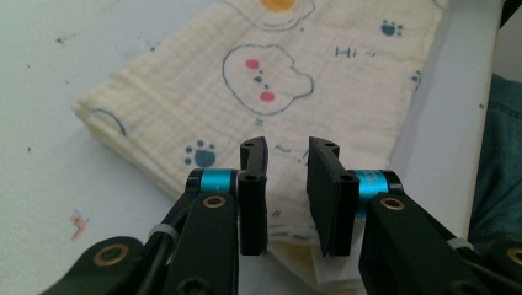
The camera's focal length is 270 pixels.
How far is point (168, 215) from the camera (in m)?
0.07
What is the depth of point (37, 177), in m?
0.13
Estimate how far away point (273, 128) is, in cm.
14.7
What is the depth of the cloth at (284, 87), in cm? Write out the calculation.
Physical span ≈ 14.0 cm
Edge pixels: (170, 36), (396, 137)
Span in the image = √((396 − 170)² + (137 − 36)²) = 248 px
Distance from the camera = focal length × physical span ÷ span in the image = 270 × 14.0 ÷ 248 = 15.2 cm
